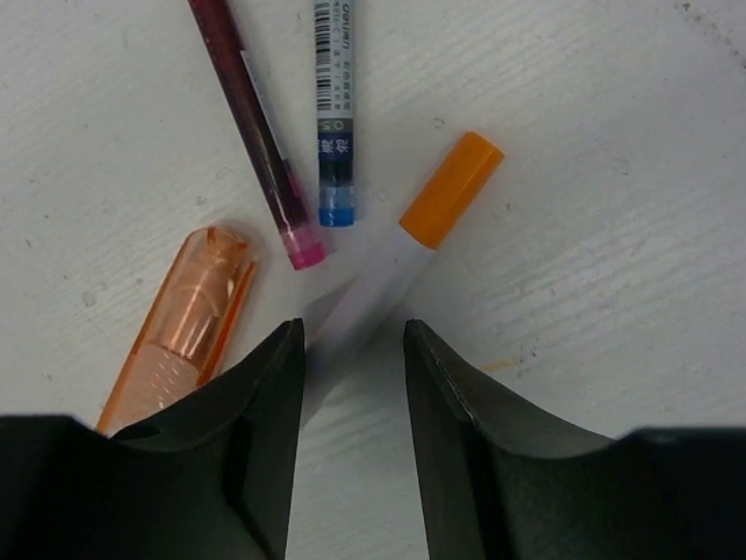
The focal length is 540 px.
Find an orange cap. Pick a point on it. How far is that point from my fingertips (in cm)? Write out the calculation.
Where the fingertips would meet: pixel (353, 317), depth ~ 14.9 cm
Orange cap: pixel (470, 163), depth ~ 13.6 cm
Forward = object depth - fingertip depth = 13.6 - 14.9 = -1.3 cm
Right of the fingertips ~ 3.0 cm
Down from the fingertips ~ -4.1 cm
Total distance = sqrt(forward**2 + right**2 + down**2) = sqrt((-1.3)**2 + 3.0**2 + (-4.1)**2) = 5.2 cm
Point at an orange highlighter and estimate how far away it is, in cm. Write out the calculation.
Pixel: (177, 354)
Edges: (145, 321), (222, 357)
Apparent span = sqrt((222 - 145)**2 + (357 - 321)**2) = 85 px
Actual span ~ 2.3 cm
Depth = focal length * actual span / apparent span = 540 * 2.3 / 85 = 14.6 cm
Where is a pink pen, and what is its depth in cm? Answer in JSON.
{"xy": [219, 46], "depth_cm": 13.6}
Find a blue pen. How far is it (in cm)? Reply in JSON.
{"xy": [334, 3], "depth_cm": 13.2}
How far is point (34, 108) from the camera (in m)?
0.152
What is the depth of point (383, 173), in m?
0.145
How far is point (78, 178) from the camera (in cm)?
15.4
